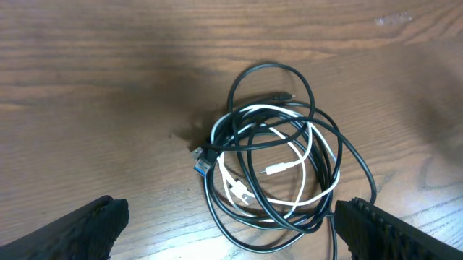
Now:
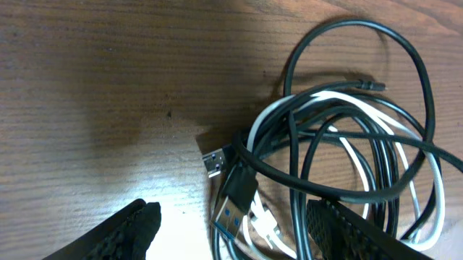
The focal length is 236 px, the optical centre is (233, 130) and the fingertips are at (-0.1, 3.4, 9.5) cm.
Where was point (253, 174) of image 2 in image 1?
[216, 153]
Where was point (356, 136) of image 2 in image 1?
[279, 126]
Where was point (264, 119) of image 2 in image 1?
[217, 126]
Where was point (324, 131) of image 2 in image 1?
[258, 127]
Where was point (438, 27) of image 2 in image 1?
[321, 54]
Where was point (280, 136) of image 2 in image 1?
[231, 134]
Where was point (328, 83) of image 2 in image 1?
[254, 101]
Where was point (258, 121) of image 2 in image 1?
[214, 127]
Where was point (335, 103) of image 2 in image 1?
[262, 111]
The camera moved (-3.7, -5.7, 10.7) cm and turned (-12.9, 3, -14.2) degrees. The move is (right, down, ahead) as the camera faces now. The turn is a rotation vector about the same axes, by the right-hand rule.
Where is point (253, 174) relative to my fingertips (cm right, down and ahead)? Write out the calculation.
Same point in image 1: (216, 153)
Lens distortion: small
Without the rotation = (216, 153) rotated by (12.9, -3, 14.2) degrees = (205, 94)
Parallax in y = 94 − 174 = -80 px
Pixels from centre = 94 − 130 = -36 px
Depth = (focal length × move down − pixels from centre × move ahead) / parallax = (236 × (-5.7) − (-36) × 10.7) / (-80) = (-1345.2 − (-385.2)) / (-80) = -960 / (-80) = 12.0 cm
Right of the camera = (x − centre x) × depth / focal length = (253 − 233) × 12.0 / 236 = 1.0 cm
Down from the camera = (y − centre y) × depth / focal length = (174 − 130) × 12.0 / 236 = 2.2 cm
From the fingertips = (right, down, depth) − fingertips = (1.0, 2.2, 12.0) − (-0.1, 3.4, 9.5) = (1.1, -1.2, 2.5) cm
Between the fingers? no
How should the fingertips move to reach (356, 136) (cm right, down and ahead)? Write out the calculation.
Same point in image 1: (279, 126)
Lens distortion: small
Without the rotation = (279, 126) rotated by (12.9, -3, 14.2) degrees = (274, 83)
Parallax in x = 274 − 356 = -82 px
Pixels from centre = 274 − 233 = 41 px
Depth = (focal length × move right − pixels from centre × move ahead) / parallax = (236 × (-3.7) − 41 × 10.7) / (-82) = (-873.2 − 438.7) / (-82) = -1311.9 / (-82) = 16.0 cm
Right of the camera = (x − centre x) × depth / focal length = (356 − 233) × 16.0 / 236 = 8.3 cm
Down from the camera = (y − centre y) × depth / focal length = (136 − 130) × 16.0 / 236 = 0.4 cm
From the fingertips = (right, down, depth) − fingertips = (8.3, 0.4, 16.0) − (-0.1, 3.4, 9.5) = (8.4, -3.0, 6.5) cm
Between the fingers? no
